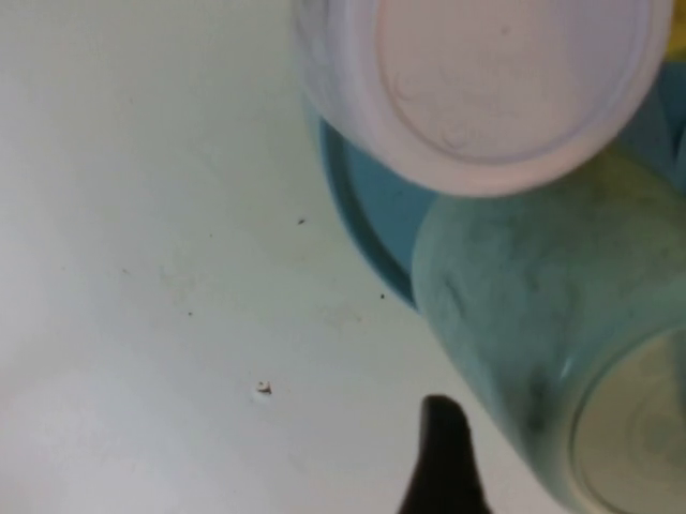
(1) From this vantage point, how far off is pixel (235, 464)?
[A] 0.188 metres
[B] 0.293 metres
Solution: B
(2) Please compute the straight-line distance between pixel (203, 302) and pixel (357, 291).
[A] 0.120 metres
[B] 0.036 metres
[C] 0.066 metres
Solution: C
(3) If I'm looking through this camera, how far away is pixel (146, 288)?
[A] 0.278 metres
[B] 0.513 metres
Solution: A
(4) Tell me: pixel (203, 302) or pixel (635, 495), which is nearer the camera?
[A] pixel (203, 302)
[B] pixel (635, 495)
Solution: B
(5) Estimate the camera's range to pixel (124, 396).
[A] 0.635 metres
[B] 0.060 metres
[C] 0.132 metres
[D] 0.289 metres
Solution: D
